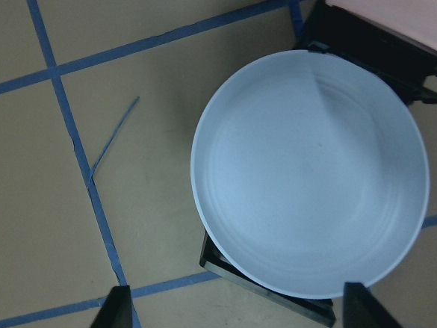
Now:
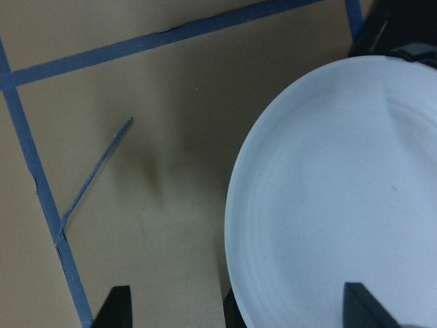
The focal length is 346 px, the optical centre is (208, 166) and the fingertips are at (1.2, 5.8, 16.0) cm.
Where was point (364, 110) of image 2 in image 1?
[299, 89]
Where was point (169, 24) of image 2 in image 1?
[163, 30]
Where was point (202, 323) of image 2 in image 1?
[190, 247]
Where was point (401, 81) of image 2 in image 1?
[323, 67]
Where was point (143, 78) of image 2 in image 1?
[146, 68]
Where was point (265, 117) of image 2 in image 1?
[222, 91]
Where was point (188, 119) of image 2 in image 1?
[178, 97]
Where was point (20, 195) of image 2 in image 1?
[63, 152]
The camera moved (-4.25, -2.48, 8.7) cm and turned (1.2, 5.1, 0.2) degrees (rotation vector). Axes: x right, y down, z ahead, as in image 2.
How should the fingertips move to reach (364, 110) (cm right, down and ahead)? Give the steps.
Same point in image 1: (299, 89)
Lens distortion: small
With the camera's turn undone = (299, 89) rotated by (-1.2, -5.1, -0.2) degrees = (266, 98)
Parallax in x = 266 - 364 = -98 px
Pixels from centre = 266 - 208 = 58 px
Depth = (focal length * move right - pixels from centre * move ahead) / parallax = (346 * (-4.25) - 58 * 8.7) / (-98) = (-1470.5 - 504.6) / (-98) = -1975.1 / (-98) = 20.2 cm
Right of the camera = (x - centre x) * depth / focal length = (364 - 208) * 20.2 / 346 = 9.1 cm
Down from the camera = (y - centre y) * depth / focal length = (110 - 166) * 20.2 / 346 = -3.3 cm
From the fingertips = (right, down, depth) - fingertips = (9.1, -3.3, 20.2) - (1.2, 5.8, 16.0) = (7.9, -9.1, 4.2) cm
Is that point where the fingertips would close? no
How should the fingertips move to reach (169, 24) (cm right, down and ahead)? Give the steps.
Same point in image 1: (163, 30)
Lens distortion: small
With the camera's turn undone = (163, 30) rotated by (-1.2, -5.1, -0.2) degrees = (131, 36)
Parallax in x = 131 - 169 = -38 px
Pixels from centre = 131 - 208 = -77 px
Depth = (focal length * move right - pixels from centre * move ahead) / parallax = (346 * (-4.25) - (-77) * 8.7) / (-38) = (-1470.5 - (-669.9)) / (-38) = -800.6 / (-38) = 21.1 cm
Right of the camera = (x - centre x) * depth / focal length = (169 - 208) * 21.1 / 346 = -2.4 cm
Down from the camera = (y - centre y) * depth / focal length = (24 - 166) * 21.1 / 346 = -8.7 cm
From the fingertips = (right, down, depth) - fingertips = (-2.4, -8.7, 21.1) - (1.2, 5.8, 16.0) = (-3.6, -14.5, 5.1) cm
Is that point where the fingertips would close? no
